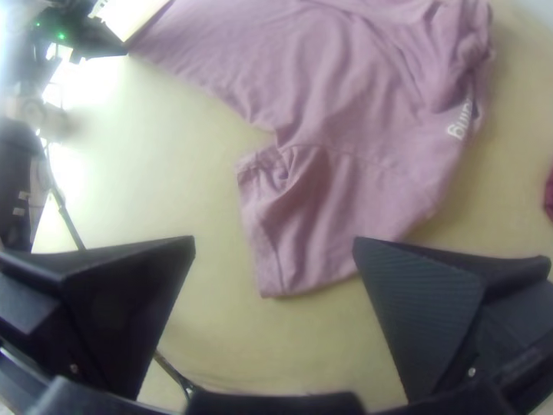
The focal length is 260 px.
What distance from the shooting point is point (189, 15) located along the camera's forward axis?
1.117ft

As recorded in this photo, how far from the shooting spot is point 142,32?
37.1cm

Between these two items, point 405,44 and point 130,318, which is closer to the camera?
point 130,318

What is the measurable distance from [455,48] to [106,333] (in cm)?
36.9

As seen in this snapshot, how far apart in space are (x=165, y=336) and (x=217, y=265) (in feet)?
0.423

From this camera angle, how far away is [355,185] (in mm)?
248

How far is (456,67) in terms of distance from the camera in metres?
0.213

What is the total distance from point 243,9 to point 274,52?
115 mm

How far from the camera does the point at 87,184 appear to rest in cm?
35.5

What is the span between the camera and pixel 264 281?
26.1 cm

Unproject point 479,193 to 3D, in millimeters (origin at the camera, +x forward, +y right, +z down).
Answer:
(211, 207, -8)

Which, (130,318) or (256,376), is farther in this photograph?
(256,376)

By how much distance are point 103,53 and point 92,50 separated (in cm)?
2.3

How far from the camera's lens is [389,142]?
24.2 cm

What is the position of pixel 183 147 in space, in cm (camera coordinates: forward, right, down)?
(30.6, -11.6, -7.2)

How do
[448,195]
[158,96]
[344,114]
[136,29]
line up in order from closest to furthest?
[448,195] < [344,114] < [158,96] < [136,29]

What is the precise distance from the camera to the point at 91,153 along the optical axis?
36.1 cm

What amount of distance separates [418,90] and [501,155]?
0.122 metres

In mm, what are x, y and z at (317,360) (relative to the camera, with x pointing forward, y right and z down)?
(238, 42, 159)

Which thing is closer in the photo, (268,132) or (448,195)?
(448,195)

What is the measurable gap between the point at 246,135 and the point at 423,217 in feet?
0.673

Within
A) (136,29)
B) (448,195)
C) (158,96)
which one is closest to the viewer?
(448,195)

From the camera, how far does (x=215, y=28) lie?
31.9 centimetres
